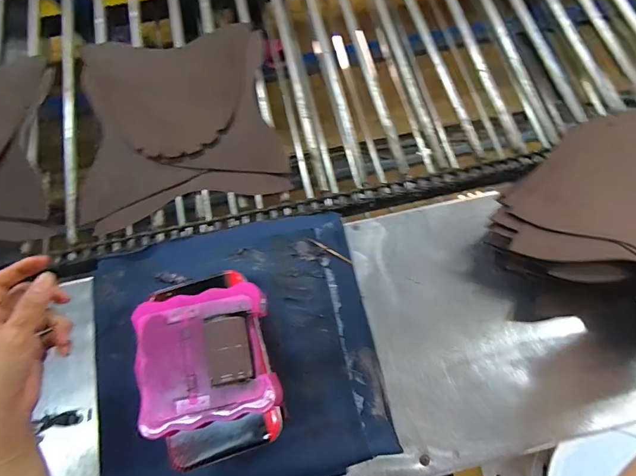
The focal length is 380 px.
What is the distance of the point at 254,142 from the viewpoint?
1.853 ft

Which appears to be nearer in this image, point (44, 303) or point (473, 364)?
point (44, 303)

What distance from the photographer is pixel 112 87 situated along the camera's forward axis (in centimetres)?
56.2

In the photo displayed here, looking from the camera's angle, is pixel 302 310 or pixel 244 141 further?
pixel 244 141

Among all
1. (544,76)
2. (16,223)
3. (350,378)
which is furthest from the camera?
(544,76)

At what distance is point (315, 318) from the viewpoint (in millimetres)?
452

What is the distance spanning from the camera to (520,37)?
0.624m

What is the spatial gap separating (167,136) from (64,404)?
14.04 inches

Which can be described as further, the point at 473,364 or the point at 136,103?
the point at 136,103

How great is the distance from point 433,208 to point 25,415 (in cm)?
46.3

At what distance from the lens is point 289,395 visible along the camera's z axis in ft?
1.375

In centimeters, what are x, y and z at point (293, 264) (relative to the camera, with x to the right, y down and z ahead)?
(-2.9, 3.2, 47.3)

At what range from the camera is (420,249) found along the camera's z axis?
48.9 centimetres

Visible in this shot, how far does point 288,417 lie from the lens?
412mm

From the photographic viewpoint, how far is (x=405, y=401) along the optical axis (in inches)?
16.90

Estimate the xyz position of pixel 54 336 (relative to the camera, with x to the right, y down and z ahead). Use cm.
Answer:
(-23.7, 8.9, 34.7)

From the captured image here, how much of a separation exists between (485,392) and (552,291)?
0.460 ft

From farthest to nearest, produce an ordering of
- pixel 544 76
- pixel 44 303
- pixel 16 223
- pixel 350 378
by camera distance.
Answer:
pixel 544 76, pixel 16 223, pixel 350 378, pixel 44 303

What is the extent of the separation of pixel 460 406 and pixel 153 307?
0.342m

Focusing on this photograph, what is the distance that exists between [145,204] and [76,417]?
0.269 metres

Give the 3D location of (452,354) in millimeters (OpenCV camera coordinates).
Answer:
(160, 139, 453)

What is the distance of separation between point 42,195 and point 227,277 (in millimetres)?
363

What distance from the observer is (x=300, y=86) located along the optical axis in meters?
0.593
